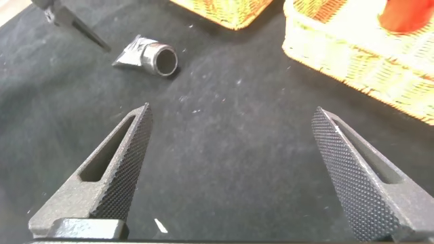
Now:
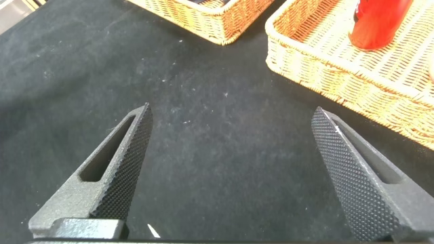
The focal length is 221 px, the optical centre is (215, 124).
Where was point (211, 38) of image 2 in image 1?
[224, 22]
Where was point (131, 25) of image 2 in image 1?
[139, 9]
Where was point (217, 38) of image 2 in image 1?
[229, 23]
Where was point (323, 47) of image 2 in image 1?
[346, 31]
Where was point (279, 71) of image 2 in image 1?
[297, 57]
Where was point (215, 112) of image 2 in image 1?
[227, 101]
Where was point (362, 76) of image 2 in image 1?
[396, 61]
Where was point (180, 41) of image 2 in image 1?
[190, 26]
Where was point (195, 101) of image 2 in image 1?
[206, 89]
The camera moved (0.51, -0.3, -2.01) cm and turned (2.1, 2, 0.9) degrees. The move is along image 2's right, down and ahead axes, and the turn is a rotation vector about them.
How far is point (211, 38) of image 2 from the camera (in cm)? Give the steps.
In image 1: (224, 22)
Lens distortion: small
Corrected for the turn = (224, 22) rotated by (-2.1, -2, -0.9) degrees = (215, 32)
Disparity in y = 32 - 38 = -6 px, too small to triangulate
Depth ~ 38.9 cm
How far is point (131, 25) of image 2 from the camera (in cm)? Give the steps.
In image 1: (139, 9)
Lens distortion: small
Corrected for the turn = (139, 9) rotated by (-2.1, -2, -0.9) degrees = (130, 19)
Disparity in y = 19 - 25 = -6 px, too small to triangulate
Depth ~ 47.4 cm
